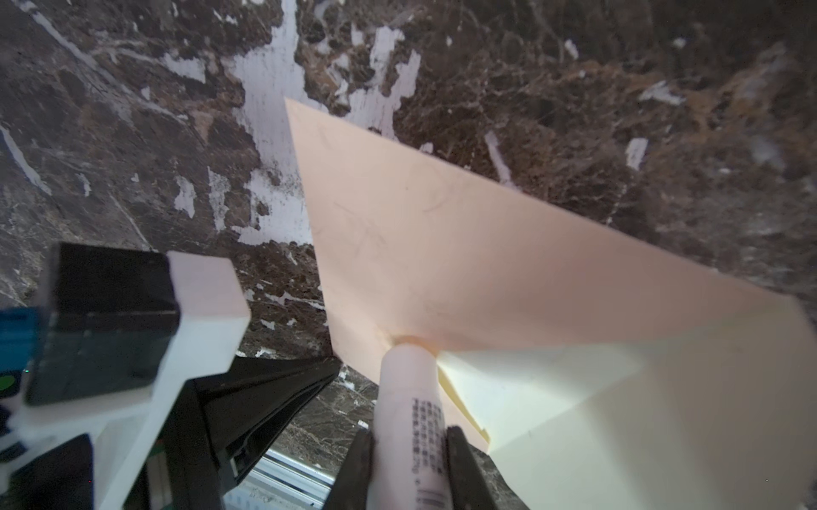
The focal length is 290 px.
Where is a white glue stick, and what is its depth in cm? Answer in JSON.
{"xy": [409, 463], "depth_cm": 7.8}
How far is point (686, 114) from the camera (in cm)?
10.6
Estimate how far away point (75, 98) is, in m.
0.165
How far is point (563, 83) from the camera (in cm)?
11.1
